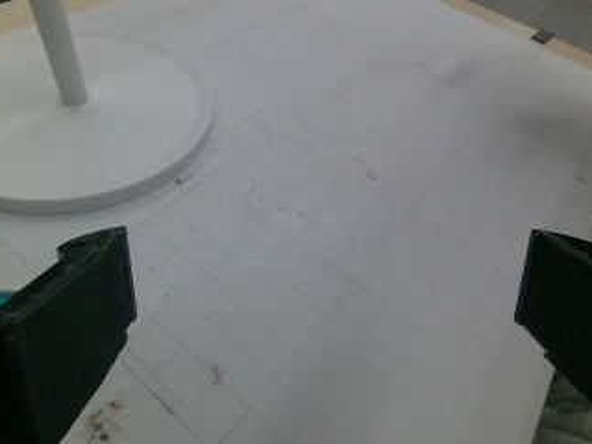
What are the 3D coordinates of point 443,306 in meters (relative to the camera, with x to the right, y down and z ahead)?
(0.092, 0.053, 0.255)

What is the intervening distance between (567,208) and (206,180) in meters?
0.29

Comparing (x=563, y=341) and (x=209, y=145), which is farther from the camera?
(x=209, y=145)

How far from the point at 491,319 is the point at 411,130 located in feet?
0.59

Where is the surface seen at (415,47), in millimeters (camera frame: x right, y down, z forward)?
(138, -202, 467)

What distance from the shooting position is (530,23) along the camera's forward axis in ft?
7.22

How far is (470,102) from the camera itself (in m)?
0.41

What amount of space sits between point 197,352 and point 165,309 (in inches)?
1.20

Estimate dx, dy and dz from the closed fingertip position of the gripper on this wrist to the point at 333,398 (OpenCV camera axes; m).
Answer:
(0.013, 0.084, 0.094)

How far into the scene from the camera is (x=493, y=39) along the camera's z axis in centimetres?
51.4

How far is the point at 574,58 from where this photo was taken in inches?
21.52

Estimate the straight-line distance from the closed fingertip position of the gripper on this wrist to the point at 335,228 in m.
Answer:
0.17

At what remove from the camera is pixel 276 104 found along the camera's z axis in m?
0.35

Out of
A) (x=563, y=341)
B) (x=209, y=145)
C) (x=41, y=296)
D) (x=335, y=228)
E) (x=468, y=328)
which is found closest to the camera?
(x=41, y=296)

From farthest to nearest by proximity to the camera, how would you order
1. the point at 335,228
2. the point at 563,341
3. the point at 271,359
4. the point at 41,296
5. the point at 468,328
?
the point at 335,228 > the point at 468,328 > the point at 271,359 > the point at 563,341 > the point at 41,296

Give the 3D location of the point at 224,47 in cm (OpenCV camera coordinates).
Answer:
(-7.1, -17.4, 39.7)

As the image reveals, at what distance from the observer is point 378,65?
425 mm

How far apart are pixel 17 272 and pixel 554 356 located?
248mm

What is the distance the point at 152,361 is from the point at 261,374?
56mm

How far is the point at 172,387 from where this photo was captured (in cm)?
19.7

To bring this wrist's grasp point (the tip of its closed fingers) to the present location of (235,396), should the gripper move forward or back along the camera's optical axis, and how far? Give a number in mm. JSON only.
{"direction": "forward", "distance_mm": 86}

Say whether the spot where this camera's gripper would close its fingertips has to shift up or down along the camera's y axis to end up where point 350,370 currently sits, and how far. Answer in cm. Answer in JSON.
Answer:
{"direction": "down", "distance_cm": 7.3}

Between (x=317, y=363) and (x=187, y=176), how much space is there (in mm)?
155

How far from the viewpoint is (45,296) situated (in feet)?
0.20

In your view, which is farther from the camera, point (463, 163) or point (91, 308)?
point (463, 163)

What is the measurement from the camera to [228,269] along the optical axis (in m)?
0.24

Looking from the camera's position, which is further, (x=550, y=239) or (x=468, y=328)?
(x=468, y=328)
